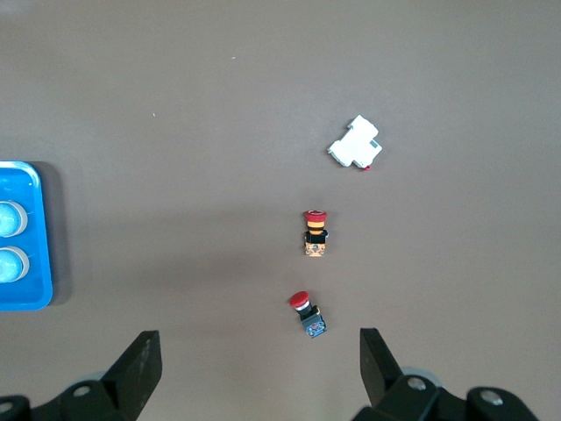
Operator: The white breaker-like block: how do the jaws need to move on all three axes to get there (cm)? Don't use digits.
Robot: fourteen centimetres to the right, twelve centimetres up and forty-one centimetres forward
